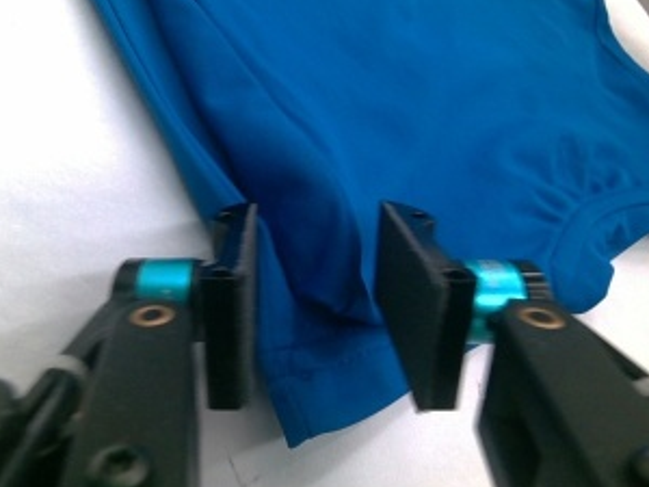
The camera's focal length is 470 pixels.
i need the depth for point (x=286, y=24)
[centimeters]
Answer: 17.2 cm
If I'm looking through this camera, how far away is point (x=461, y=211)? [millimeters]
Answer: 184 mm
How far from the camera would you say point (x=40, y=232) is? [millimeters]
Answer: 108 mm
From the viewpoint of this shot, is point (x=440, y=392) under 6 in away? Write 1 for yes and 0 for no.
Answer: 1
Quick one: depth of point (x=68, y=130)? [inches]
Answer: 4.8 in
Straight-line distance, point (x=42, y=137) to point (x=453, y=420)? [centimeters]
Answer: 15.0 cm
